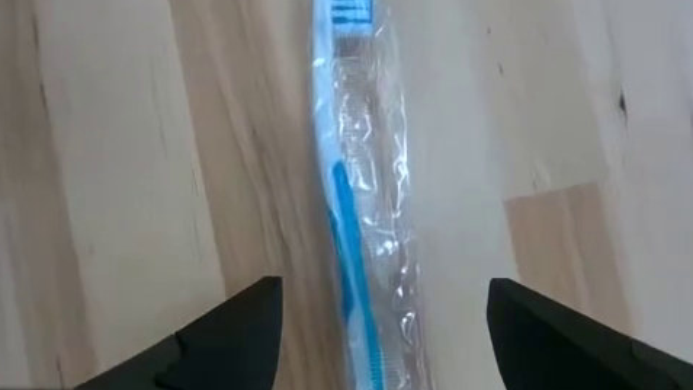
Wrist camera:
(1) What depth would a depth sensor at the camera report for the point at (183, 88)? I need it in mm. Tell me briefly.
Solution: 121 mm.
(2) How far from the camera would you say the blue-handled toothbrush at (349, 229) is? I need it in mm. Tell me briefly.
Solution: Roughly 121 mm from the viewpoint.
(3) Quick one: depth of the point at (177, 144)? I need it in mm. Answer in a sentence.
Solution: The point at (177, 144) sits about 119 mm away.
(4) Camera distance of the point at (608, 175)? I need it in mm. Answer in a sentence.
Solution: It's roughly 158 mm from the lens.
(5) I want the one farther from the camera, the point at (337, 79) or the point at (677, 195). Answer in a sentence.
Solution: It would be the point at (677, 195).
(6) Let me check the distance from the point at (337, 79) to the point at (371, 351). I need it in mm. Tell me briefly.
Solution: Roughly 72 mm.
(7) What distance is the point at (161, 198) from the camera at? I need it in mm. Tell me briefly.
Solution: Somewhere near 116 mm.
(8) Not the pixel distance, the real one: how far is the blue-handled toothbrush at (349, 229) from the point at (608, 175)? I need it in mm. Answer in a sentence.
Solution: I get 95 mm.
